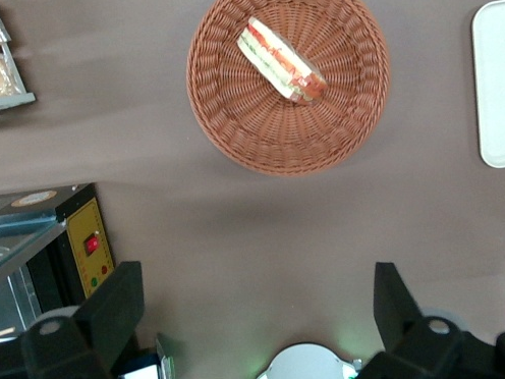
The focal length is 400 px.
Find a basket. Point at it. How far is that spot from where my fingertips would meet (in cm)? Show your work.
Where the fingertips would meet: pixel (261, 268), depth ≈ 16.3 cm
Basket: pixel (273, 136), depth ≈ 63.0 cm
Forward = object depth − fingertip depth = 63.0 − 16.3 = 46.7 cm
Right of the fingertips ≈ -1.6 cm
Down from the fingertips ≈ -6.2 cm
Distance = √(forward² + right² + down²) = √(46.7² + (-1.6)² + (-6.2)²) = 47.1 cm
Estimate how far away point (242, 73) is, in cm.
61.0
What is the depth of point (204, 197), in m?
0.664
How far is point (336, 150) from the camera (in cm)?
60.2
